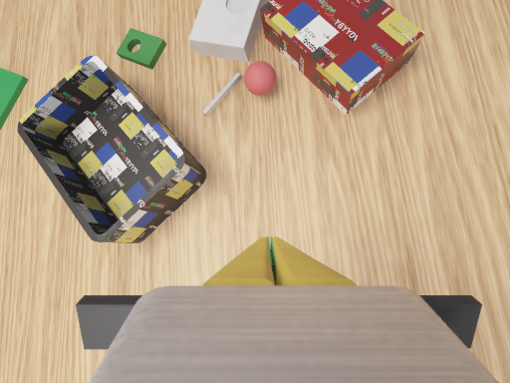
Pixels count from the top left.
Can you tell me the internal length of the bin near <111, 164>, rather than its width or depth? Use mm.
185

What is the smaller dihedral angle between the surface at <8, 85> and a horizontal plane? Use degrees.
0

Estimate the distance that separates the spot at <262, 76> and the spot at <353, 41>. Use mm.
104

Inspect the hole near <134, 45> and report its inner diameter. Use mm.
22

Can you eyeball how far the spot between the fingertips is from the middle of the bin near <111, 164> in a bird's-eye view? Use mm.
243

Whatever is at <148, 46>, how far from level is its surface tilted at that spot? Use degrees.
0

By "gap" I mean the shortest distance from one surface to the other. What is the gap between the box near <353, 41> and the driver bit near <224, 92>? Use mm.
59

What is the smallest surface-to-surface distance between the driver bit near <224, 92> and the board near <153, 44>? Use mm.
109

